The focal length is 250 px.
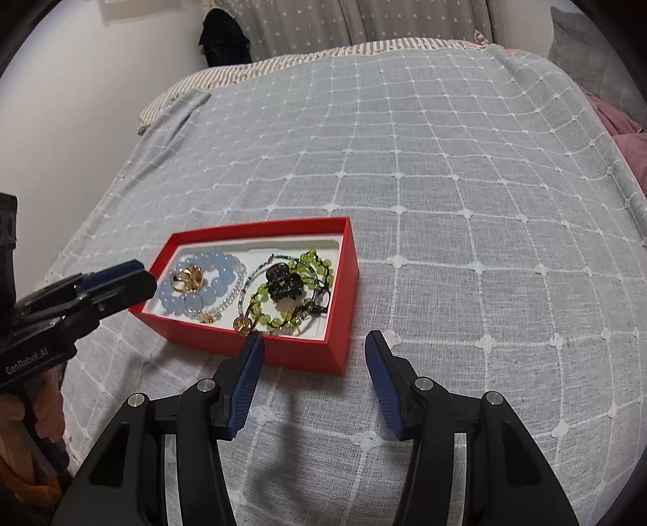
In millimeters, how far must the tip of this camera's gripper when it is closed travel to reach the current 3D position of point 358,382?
52

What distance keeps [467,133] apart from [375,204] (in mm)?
280

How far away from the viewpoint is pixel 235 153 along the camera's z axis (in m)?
0.456

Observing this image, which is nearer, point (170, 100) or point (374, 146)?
point (374, 146)

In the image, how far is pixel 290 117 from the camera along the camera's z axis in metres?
0.517

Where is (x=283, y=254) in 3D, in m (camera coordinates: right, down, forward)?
(-0.025, -0.015, 0.183)

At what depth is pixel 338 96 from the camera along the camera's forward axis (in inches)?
20.31

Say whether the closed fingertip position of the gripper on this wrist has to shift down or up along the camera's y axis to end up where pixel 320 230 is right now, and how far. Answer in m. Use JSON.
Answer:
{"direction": "up", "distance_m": 0.068}

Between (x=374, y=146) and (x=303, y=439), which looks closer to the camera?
(x=303, y=439)

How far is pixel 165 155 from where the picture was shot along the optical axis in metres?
0.612

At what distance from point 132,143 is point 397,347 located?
134.2cm

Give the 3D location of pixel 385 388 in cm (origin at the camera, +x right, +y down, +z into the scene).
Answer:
(2.6, 4.4, 8.7)

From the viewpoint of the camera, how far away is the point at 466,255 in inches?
7.67

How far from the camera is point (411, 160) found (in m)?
0.302

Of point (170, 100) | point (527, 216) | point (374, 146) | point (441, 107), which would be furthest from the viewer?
point (170, 100)

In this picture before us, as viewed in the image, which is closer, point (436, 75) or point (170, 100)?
point (436, 75)

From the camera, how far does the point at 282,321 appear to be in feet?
0.508

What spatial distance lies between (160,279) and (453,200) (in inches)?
12.40

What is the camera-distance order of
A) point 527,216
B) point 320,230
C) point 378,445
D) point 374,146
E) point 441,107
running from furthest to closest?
point 441,107 → point 374,146 → point 527,216 → point 320,230 → point 378,445

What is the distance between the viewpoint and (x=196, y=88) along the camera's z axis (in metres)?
0.682

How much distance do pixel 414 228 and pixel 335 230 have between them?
0.097 m

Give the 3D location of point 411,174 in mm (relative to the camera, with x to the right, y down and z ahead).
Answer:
(119, -127, 283)

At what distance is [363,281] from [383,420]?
11.2 cm

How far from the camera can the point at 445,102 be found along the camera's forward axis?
403mm

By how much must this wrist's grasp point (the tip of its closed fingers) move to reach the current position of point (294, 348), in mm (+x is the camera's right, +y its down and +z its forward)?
(-14, 6, 8)

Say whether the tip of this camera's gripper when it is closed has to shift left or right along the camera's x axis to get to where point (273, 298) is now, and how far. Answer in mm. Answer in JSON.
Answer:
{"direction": "left", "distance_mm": 30}

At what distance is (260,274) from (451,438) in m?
0.160
